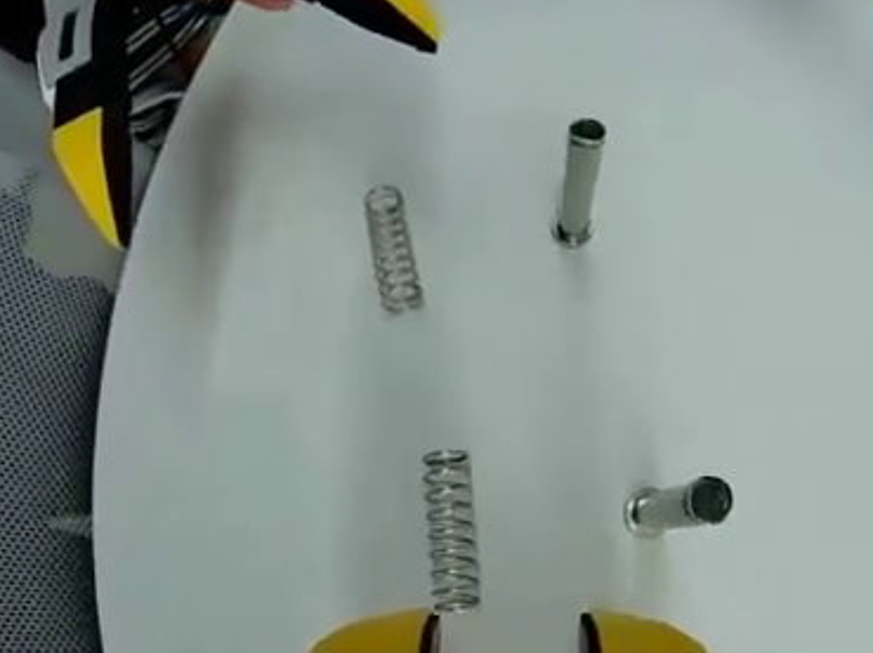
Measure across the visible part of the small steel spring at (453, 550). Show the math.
Actual size ≈ 5.3 cm
Opposite edges: (445, 450), (458, 610)
Size in the image = √((458 − 445)² + (610 − 450)²) = 161 px
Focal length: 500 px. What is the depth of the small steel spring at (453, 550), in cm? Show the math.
Distance = focal length × actual size ÷ size in the image = 500 × 5.3 ÷ 161 = 16.5 cm
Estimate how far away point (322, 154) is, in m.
0.210
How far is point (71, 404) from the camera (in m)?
0.190
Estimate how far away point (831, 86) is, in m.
0.224
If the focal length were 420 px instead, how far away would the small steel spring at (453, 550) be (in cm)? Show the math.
Distance = focal length × actual size ÷ size in the image = 420 × 5.3 ÷ 161 = 13.8 cm
